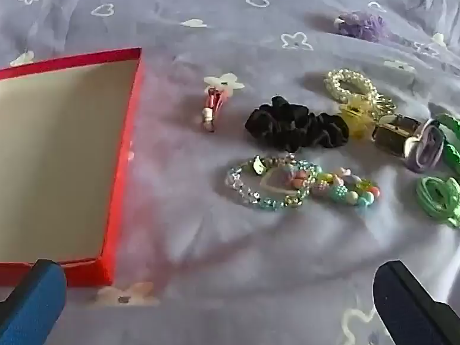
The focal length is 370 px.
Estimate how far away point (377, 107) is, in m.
0.363
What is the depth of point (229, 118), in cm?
34.3
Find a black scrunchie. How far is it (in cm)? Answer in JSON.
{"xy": [285, 125], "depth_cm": 30.8}
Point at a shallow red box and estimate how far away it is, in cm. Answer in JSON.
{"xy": [17, 179], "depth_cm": 27.9}
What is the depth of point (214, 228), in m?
0.237
